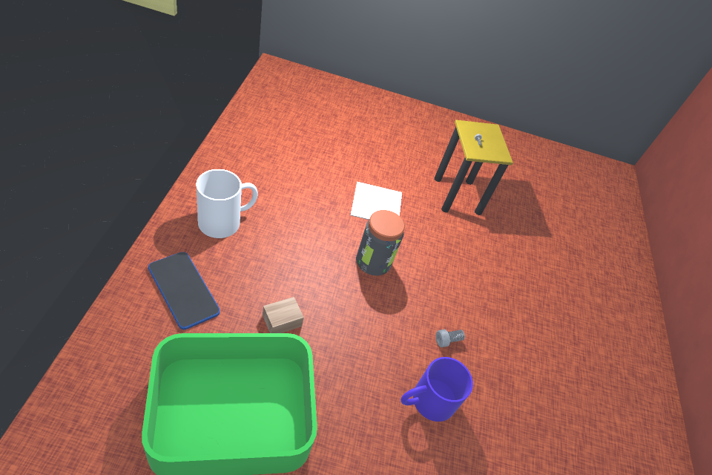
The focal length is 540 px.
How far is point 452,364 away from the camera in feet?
2.92

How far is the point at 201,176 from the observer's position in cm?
99.6

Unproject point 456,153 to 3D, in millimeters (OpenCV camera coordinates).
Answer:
(253, -212, 1358)

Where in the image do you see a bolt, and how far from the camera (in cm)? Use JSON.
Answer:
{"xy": [449, 337], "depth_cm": 96.7}

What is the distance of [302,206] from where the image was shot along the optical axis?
114.2 cm

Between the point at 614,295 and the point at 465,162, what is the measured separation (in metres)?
0.43

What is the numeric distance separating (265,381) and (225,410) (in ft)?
0.25

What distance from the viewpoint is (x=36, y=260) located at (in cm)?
195.1

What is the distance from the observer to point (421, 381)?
2.872 feet

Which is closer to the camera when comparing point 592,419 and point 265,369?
point 265,369

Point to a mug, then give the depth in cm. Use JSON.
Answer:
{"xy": [221, 211], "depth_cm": 98.9}

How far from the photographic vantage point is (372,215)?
0.99 m

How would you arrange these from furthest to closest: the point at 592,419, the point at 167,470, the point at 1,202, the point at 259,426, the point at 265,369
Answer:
the point at 1,202 > the point at 592,419 > the point at 265,369 > the point at 259,426 > the point at 167,470

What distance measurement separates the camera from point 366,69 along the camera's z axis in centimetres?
144.4

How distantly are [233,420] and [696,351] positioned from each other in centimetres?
84.5

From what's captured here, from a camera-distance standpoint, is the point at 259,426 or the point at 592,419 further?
the point at 592,419

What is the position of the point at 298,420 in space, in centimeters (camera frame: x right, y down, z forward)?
(-9.0, 28.6, 84.6)

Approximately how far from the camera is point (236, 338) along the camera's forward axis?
0.84m

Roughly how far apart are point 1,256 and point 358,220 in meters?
1.50
